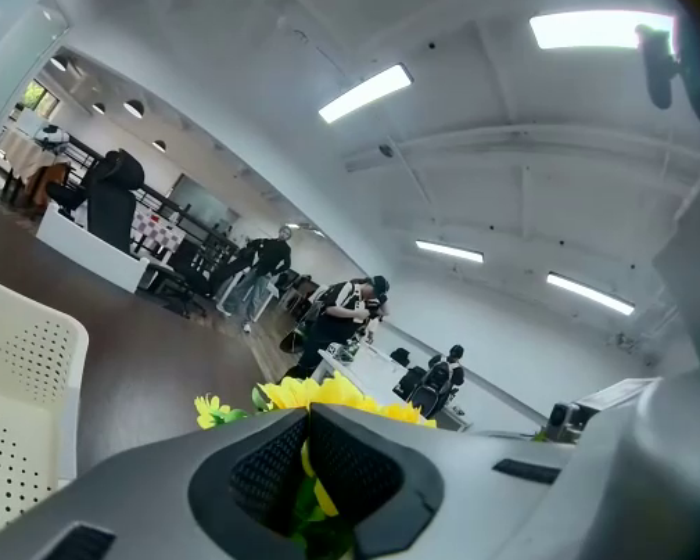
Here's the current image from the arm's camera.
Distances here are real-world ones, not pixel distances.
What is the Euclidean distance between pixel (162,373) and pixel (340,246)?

13.1 feet

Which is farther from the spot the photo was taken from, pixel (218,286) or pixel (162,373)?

pixel (218,286)

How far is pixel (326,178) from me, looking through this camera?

11.8 feet

